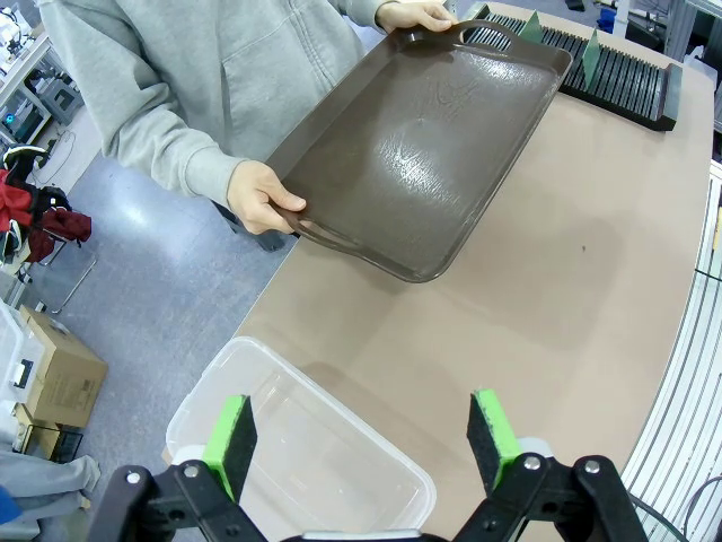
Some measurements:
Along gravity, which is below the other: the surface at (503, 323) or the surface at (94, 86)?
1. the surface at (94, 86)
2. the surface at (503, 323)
2.
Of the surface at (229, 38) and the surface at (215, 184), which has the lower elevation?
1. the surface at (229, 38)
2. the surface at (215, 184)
2.
